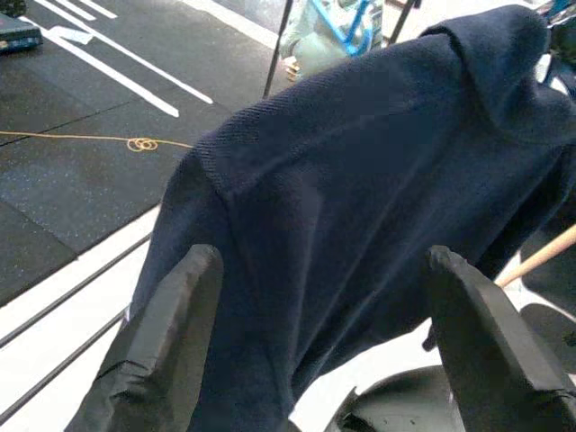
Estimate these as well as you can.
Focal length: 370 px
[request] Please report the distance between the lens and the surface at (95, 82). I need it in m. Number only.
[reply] 1.279
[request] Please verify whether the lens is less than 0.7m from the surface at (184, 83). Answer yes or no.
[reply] no
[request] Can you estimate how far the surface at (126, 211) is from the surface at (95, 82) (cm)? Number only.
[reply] 62.1
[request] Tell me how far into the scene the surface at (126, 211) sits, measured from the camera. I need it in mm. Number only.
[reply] 958
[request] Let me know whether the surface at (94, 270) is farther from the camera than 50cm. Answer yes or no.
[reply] yes
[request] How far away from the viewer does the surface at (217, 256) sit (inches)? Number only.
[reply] 3.8
